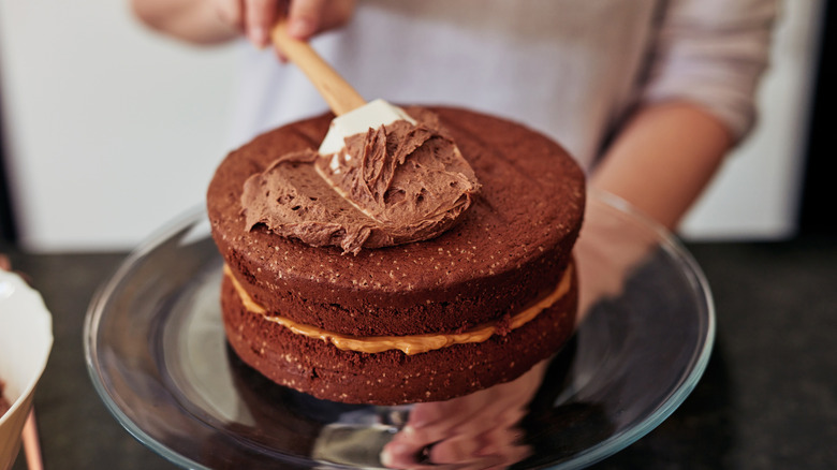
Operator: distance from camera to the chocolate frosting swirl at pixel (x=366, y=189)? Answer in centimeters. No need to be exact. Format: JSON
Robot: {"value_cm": 65}
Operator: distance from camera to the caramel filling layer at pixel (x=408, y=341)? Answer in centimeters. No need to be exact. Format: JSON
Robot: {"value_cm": 65}
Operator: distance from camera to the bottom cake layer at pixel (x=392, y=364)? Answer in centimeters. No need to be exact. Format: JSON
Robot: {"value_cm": 66}
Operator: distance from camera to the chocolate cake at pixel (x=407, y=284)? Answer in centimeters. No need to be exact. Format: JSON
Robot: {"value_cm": 62}
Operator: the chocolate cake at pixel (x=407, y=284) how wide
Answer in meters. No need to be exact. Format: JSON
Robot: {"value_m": 0.19}
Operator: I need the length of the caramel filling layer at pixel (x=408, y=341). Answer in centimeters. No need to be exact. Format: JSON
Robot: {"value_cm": 17}
